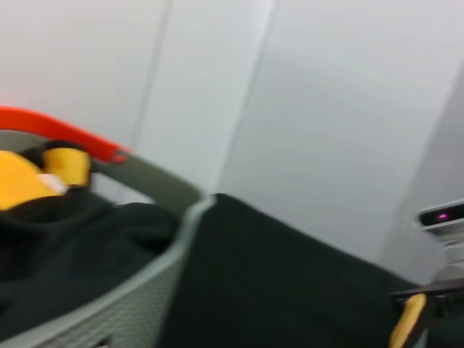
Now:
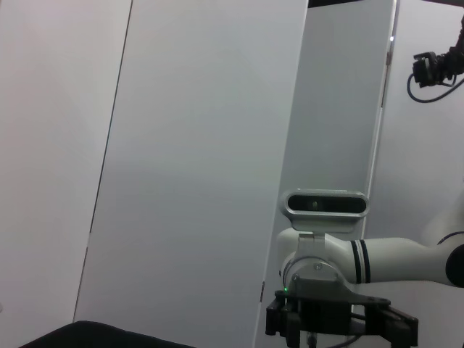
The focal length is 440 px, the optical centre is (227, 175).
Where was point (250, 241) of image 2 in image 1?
[394, 157]
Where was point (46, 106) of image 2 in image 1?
out of view
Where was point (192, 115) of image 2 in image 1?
[366, 11]
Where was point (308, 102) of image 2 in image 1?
out of view
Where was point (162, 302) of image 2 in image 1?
[293, 194]
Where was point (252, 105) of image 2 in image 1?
[438, 9]
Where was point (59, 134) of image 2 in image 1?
[234, 18]
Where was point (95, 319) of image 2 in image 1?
[232, 194]
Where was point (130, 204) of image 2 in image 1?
[282, 97]
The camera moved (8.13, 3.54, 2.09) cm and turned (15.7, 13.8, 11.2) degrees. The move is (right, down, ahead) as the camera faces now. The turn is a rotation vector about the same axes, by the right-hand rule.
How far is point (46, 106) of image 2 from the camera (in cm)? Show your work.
Same point in image 1: out of view, so can't triangulate
Estimated depth ≈ 74.1 cm
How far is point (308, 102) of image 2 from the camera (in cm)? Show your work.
Same point in image 1: out of view, so can't triangulate
Estimated depth ≈ 132.8 cm
